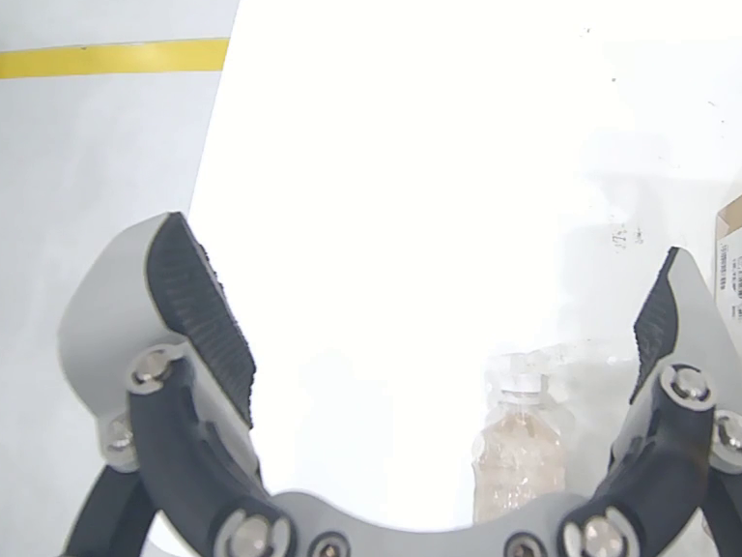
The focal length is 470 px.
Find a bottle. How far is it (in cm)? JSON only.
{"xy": [520, 454], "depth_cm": 32.1}
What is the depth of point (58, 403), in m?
1.12
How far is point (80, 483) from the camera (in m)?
1.07
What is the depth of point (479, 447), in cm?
33.2
